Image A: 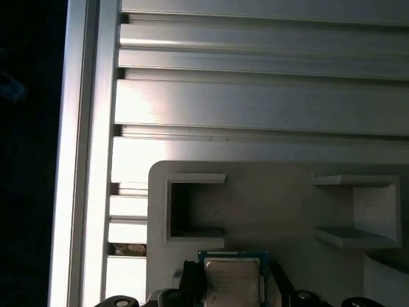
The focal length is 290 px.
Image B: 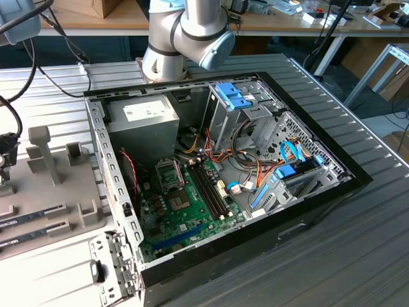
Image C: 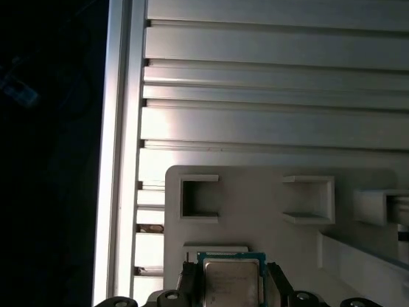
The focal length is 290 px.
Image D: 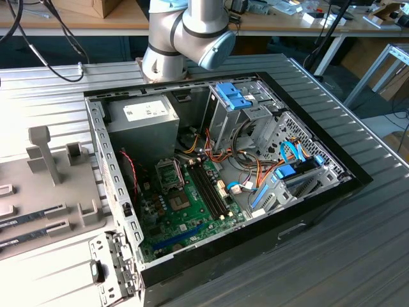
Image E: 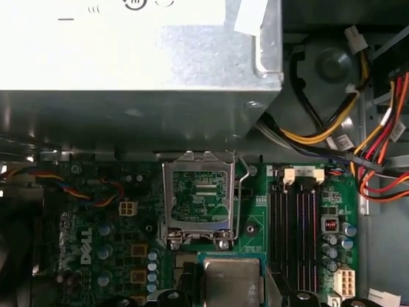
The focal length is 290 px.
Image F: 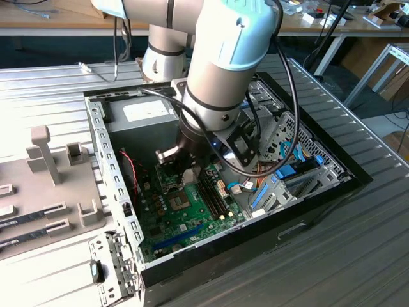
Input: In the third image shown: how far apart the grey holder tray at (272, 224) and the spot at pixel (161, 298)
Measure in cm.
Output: 18.0 cm
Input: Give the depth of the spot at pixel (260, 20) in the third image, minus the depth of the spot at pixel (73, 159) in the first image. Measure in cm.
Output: 9.3 cm
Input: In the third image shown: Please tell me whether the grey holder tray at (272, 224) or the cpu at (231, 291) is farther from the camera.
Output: The grey holder tray
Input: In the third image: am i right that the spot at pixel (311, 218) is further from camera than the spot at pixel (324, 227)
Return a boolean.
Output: False
